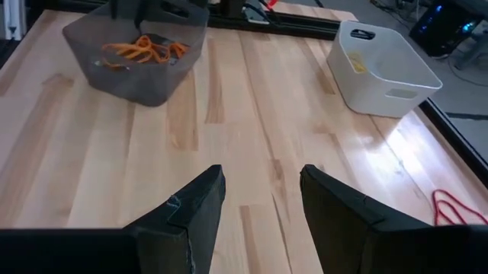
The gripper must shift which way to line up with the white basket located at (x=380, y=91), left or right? right
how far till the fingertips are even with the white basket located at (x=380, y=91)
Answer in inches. 12.1
